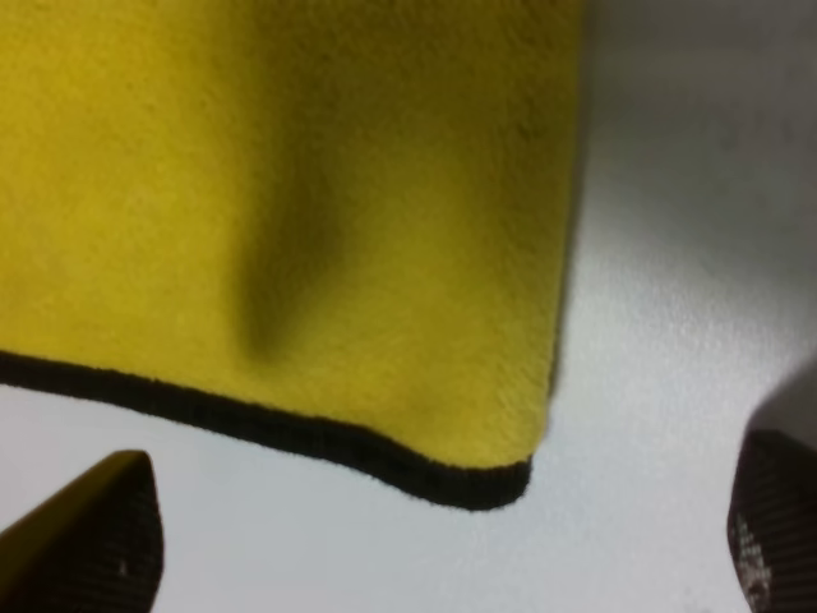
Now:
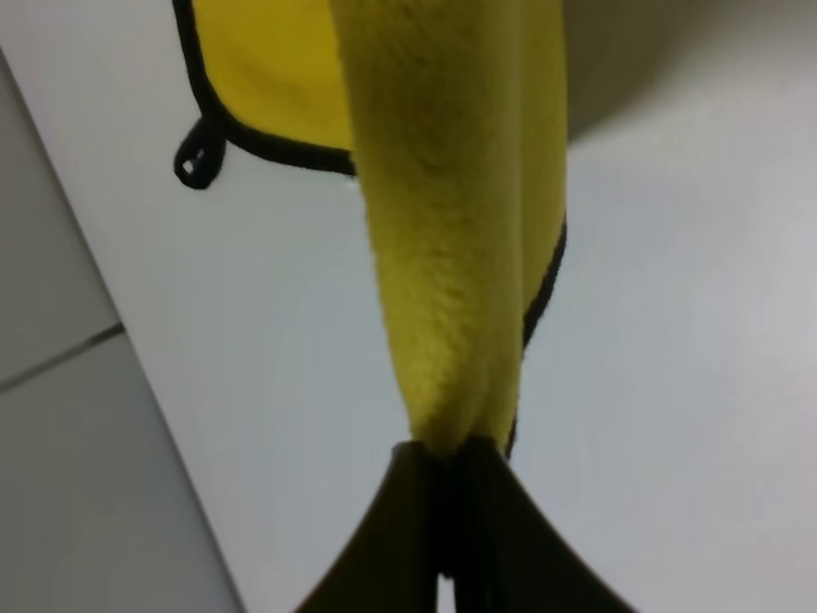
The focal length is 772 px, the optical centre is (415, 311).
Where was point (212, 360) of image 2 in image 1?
out of view
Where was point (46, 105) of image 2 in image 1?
out of view
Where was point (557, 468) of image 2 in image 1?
out of view
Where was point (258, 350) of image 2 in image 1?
out of view
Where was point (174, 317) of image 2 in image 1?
out of view
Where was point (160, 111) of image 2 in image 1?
out of view
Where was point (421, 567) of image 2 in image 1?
on the gripper
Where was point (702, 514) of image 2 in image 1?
out of view
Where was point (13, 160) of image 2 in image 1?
out of view
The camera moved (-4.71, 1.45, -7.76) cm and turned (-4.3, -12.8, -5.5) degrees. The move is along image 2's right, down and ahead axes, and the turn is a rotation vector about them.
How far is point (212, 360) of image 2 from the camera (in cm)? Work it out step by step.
In image 1: out of view, so can't triangulate
Depth by eye: about 38.6 cm
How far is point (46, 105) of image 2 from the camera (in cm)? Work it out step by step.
In image 1: out of view, so can't triangulate
Depth by eye: about 39.8 cm
